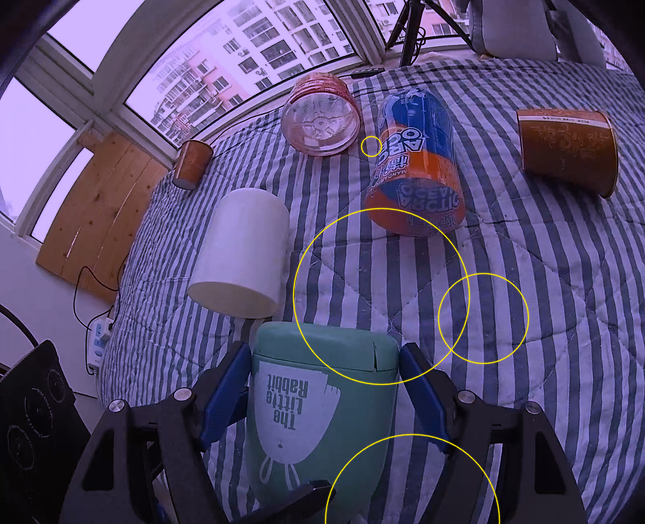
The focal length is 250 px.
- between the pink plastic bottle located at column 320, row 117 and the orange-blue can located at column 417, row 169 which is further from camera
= pink plastic bottle
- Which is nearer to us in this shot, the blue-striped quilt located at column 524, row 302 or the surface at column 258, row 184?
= blue-striped quilt located at column 524, row 302
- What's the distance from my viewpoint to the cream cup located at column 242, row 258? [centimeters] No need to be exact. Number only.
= 16
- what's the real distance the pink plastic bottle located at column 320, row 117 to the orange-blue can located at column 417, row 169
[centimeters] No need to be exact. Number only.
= 15
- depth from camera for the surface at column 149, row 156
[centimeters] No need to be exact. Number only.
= 58
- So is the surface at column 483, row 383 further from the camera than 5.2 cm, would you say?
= yes
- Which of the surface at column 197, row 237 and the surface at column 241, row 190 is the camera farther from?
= surface at column 197, row 237
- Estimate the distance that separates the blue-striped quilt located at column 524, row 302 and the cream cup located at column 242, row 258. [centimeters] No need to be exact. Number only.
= 19
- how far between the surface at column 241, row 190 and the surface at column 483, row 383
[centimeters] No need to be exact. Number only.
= 22
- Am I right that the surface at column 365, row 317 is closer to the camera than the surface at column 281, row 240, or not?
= yes
